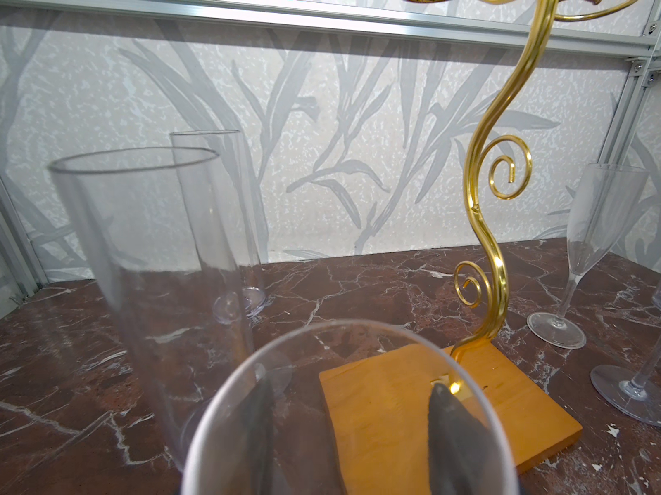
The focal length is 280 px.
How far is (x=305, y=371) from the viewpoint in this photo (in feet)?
0.21

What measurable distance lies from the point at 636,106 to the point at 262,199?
81.7 centimetres

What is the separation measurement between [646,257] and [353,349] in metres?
0.87

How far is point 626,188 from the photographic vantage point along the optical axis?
0.27 m

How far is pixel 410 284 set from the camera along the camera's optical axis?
48.1 cm

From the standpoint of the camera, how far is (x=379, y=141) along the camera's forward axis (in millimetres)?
546

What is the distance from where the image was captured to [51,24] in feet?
1.37

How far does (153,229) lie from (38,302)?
55.0 centimetres

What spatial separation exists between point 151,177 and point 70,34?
53.5cm

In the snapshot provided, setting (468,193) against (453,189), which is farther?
(453,189)

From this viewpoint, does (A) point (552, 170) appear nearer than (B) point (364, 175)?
No

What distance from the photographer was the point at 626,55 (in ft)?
1.70

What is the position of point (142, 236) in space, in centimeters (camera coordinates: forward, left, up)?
(8.9, 5.6, 0.3)

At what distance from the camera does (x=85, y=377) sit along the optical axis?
334 mm

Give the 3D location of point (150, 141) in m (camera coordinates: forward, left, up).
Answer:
(0.491, 0.298, 0.167)

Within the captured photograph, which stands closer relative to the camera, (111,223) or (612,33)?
(111,223)

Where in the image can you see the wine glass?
(349,432)

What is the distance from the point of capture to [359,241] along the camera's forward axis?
620mm
